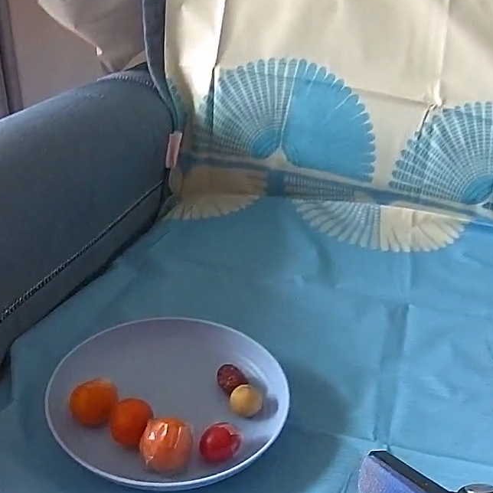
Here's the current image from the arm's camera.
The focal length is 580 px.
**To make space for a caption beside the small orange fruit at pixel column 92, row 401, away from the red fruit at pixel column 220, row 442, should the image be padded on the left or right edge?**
left

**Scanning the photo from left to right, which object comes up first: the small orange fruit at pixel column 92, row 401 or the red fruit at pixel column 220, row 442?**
the small orange fruit

